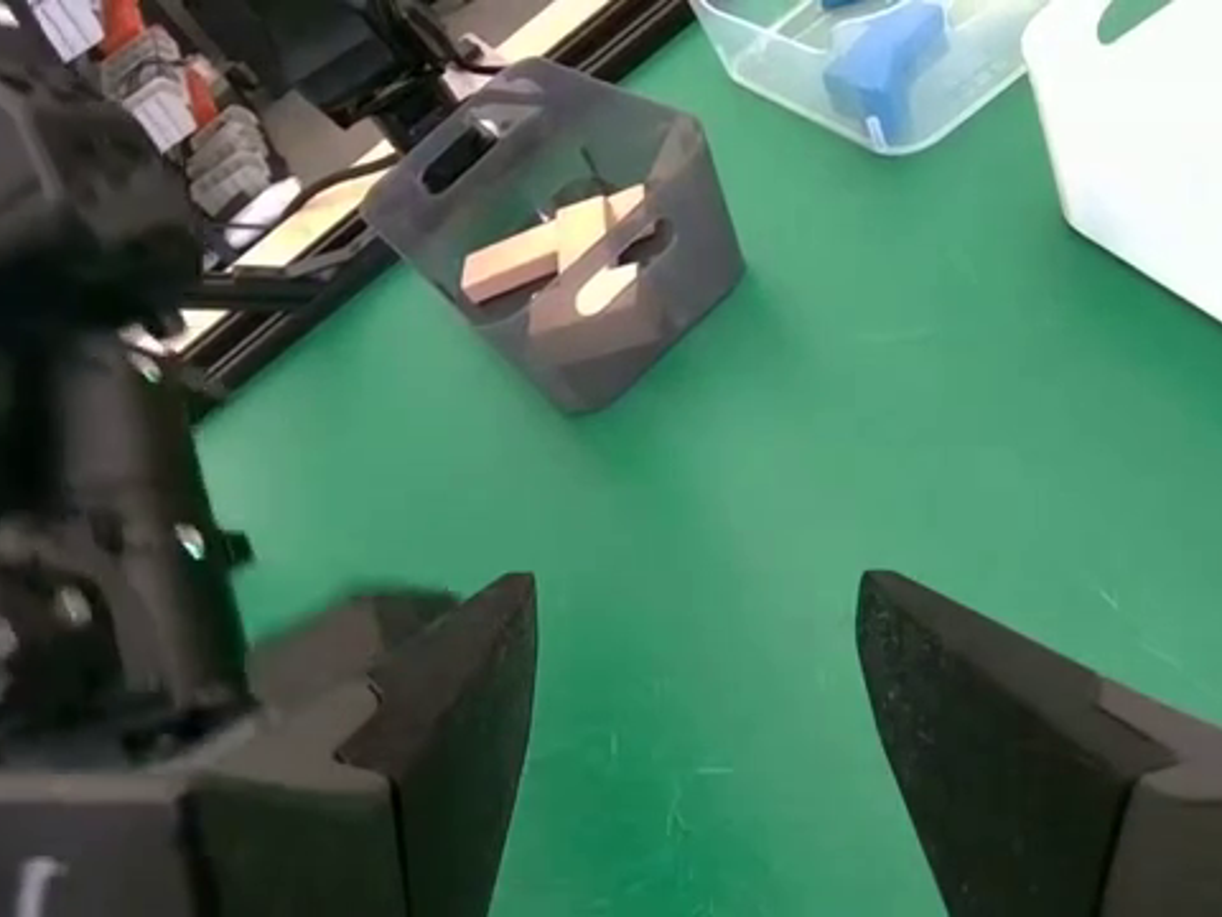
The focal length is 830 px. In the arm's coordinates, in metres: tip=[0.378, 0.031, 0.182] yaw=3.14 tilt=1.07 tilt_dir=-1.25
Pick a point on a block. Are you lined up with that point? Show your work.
Block: at (512, 263)
Going straight down, the gripper lands at: (970, 848)
Error right in the picture ≈ -0.171 m
Error up in the picture ≈ 0.319 m
Picture right, in the arm's axes = (cos(yaw), sin(yaw)) = (cos(3.14), sin(3.14)) = (-1.000, 0.002)
Picture up, in the arm's axes = (-sin(yaw), cos(yaw)) = (-0.002, -1.000)
Move = error right × picture right + error up × picture up = -0.171 × (-1.000, 0.002) + 0.319 × (-0.002, -1.000) = (0.170, -0.319) m
Target = tip + move = (0.378, 0.031) + (0.170, -0.319) = (0.548, -0.288) m
Distance to move = √(0.170² + (-0.319)²) = 0.361 m
Lined up (within 0.02 m)? 0.361 ≥ 0.02, so no
